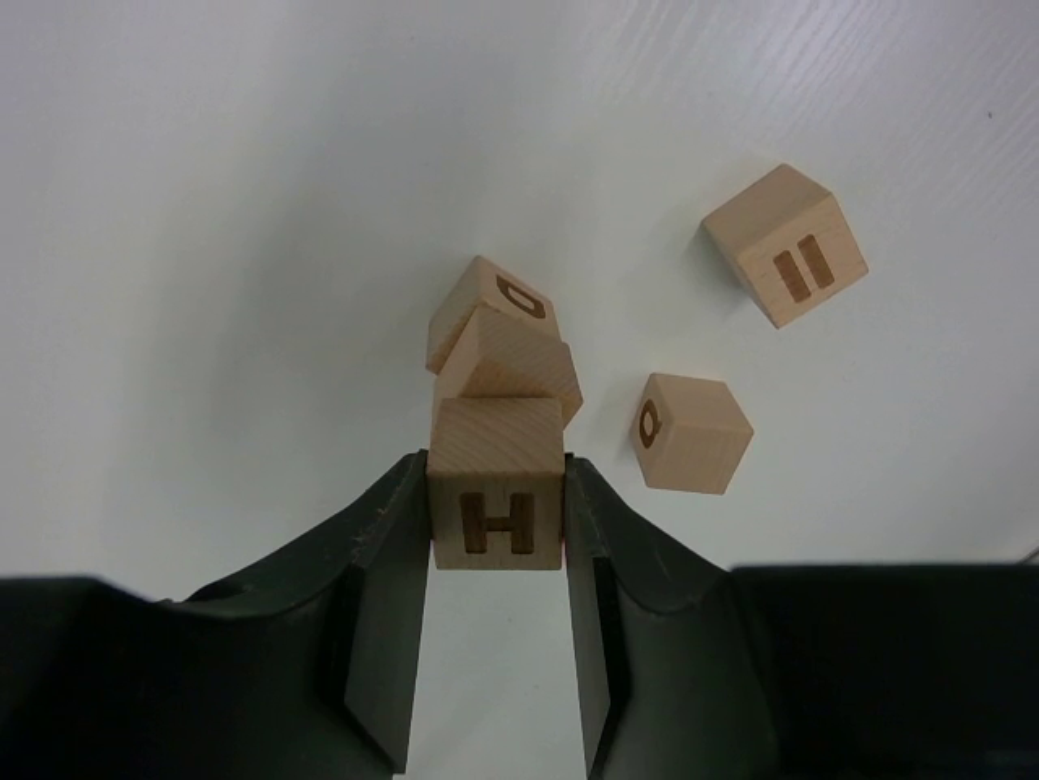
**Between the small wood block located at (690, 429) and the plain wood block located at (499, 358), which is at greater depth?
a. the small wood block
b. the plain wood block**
a

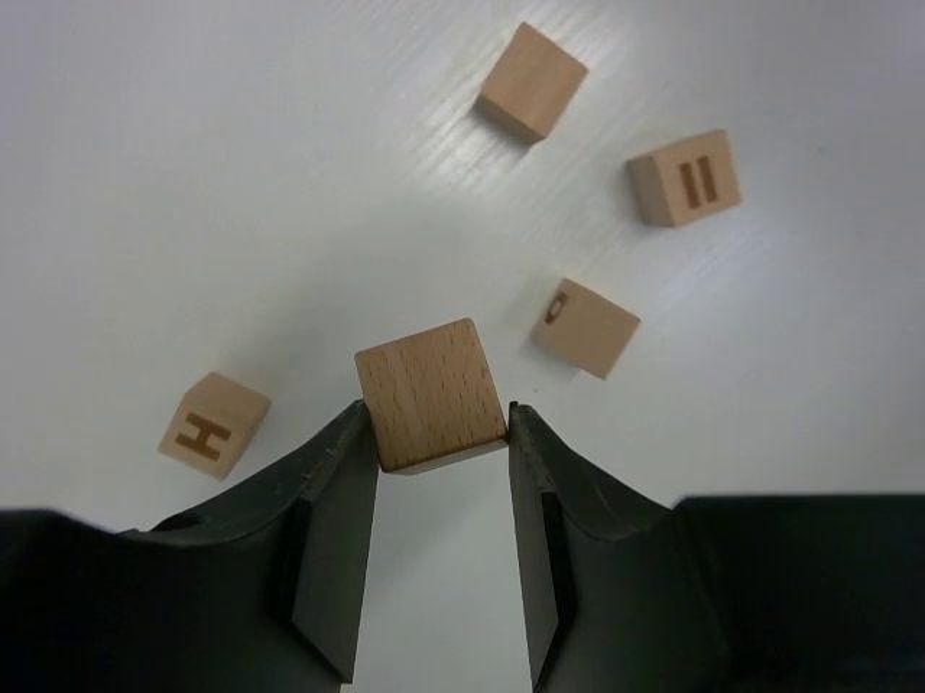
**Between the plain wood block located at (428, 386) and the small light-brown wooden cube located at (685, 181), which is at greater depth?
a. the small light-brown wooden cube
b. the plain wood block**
a

